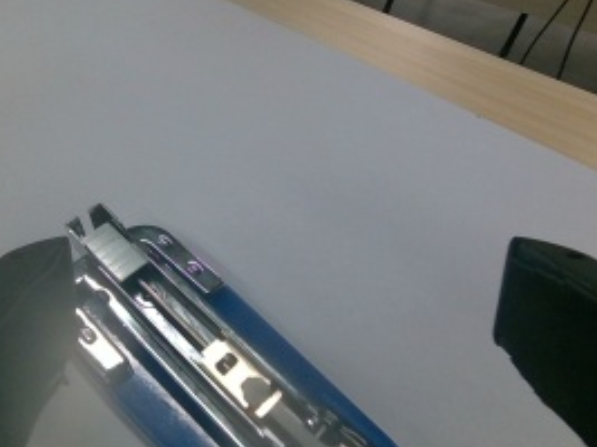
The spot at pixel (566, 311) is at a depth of 83 mm.
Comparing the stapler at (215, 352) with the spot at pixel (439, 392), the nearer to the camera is the stapler at (215, 352).
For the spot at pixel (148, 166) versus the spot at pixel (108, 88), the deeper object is the spot at pixel (108, 88).
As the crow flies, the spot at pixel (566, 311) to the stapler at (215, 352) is 91 mm.
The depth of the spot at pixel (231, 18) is 332 mm.
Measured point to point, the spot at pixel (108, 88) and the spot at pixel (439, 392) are 233 mm apart.
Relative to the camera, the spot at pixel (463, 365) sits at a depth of 178 mm.
